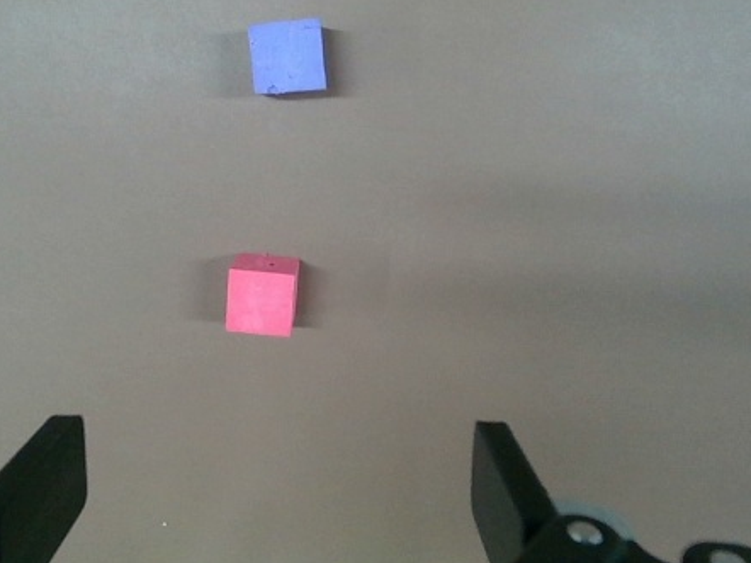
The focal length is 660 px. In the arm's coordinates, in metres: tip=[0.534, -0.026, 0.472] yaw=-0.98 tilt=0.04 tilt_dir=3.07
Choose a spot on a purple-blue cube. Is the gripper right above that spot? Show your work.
Purple-blue cube: at (287, 48)
Going straight down, the gripper lands at: (324, 214)
Error right in the image ≈ -0.026 m
Error up in the image ≈ 0.150 m
Image right, in the arm's axes = (cos(yaw), sin(yaw)) = (cos(-0.98), sin(-0.98)) = (0.557, -0.830)
Image up, in the arm's axes = (-sin(yaw), cos(yaw)) = (0.830, 0.557)
Move = error right · image right + error up · image up = -0.026 · (0.557, -0.830) + 0.150 · (0.830, 0.557) = (0.110, 0.105) m
Target = tip + move = (0.534, -0.026) + (0.110, 0.105) = (0.644, 0.079) m
Distance to move = √(0.110² + 0.105²) = 0.152 m
Lined up (within 0.02 m)? 0.152 ≥ 0.02, so no
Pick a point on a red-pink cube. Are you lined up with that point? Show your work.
Red-pink cube: at (260, 300)
Going straight down, the gripper lands at: (324, 214)
Error right in the image ≈ -0.058 m
Error up in the image ≈ -0.070 m
Image right, in the arm's axes = (cos(yaw), sin(yaw)) = (cos(-0.98), sin(-0.98)) = (0.557, -0.830)
Image up, in the arm's axes = (-sin(yaw), cos(yaw)) = (0.830, 0.557)
Move = error right · image right + error up · image up = -0.058 · (0.557, -0.830) + (-0.070) · (0.830, 0.557) = (-0.090, 0.009) m
Target = tip + move = (0.534, -0.026) + (-0.090, 0.009) = (0.444, -0.017) m
Distance to move = √((-0.090)² + 0.009²) = 0.090 m
Lined up (within 0.02 m)? 0.090 ≥ 0.02, so no
